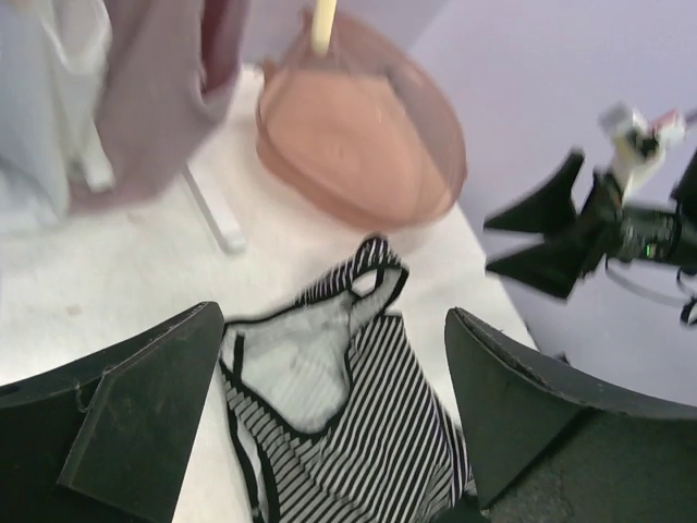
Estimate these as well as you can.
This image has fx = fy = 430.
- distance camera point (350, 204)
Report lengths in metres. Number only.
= 0.573
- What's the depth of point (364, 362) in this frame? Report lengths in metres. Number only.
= 0.553
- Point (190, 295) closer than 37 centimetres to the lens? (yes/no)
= no
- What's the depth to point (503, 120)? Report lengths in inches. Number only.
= 33.2
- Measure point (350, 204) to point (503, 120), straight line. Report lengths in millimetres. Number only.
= 457
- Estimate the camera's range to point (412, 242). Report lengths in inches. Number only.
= 30.0
